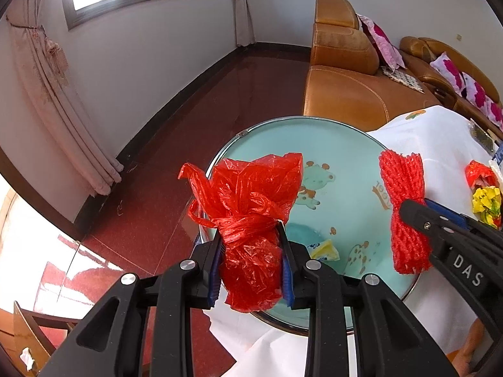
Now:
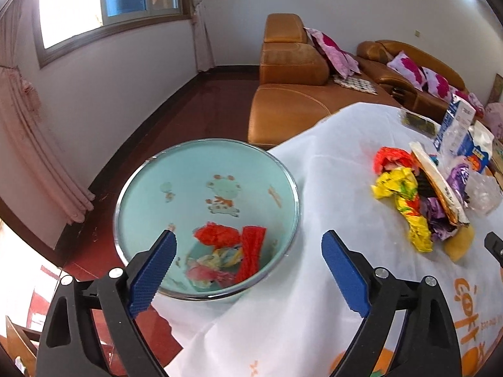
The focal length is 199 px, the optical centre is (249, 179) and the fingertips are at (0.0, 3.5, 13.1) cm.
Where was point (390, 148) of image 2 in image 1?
[480, 164]
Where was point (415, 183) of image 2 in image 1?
[499, 203]
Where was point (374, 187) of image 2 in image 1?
[474, 201]
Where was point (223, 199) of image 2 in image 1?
[306, 188]
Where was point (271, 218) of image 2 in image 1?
[359, 217]
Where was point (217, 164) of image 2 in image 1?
[314, 149]
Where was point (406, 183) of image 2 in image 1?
[495, 202]
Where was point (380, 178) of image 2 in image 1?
[476, 193]
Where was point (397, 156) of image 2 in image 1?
[486, 173]
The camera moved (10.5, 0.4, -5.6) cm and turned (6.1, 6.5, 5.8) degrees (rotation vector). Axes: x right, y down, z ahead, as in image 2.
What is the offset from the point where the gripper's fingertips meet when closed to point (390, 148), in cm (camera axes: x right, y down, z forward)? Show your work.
Same point in image 1: (480, 164)
Lens distortion: too large to triangulate
Estimated depth ≈ 21.4 cm
Right of the camera ≈ 18.8 cm
Down from the camera ≈ -4.0 cm
Offset = (right, down, depth) - fingertips = (18.8, -4.0, 21.4) - (0.0, 3.5, 13.1) = (18.8, -7.5, 8.3) cm
If I closed now, would that point be between the fingertips? no
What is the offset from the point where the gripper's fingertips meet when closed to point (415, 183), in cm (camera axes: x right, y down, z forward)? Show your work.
Same point in image 1: (499, 203)
Lens distortion: too large to triangulate
Estimated depth ≈ 16.3 cm
Right of the camera ≈ 18.4 cm
Down from the camera ≈ 0.4 cm
Offset = (right, down, depth) - fingertips = (18.4, 0.4, 16.3) - (0.0, 3.5, 13.1) = (18.4, -3.1, 3.2) cm
If I closed now, would that point be between the fingertips? no
